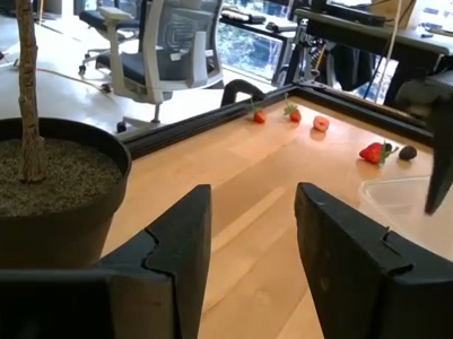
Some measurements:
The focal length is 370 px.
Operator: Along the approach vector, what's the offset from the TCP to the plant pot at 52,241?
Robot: 7.7 centimeters
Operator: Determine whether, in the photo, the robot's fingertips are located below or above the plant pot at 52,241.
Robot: above
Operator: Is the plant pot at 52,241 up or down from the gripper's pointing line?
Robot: down
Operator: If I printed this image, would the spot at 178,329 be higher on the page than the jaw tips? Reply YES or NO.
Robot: NO
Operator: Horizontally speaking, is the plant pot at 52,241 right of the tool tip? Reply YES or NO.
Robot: NO
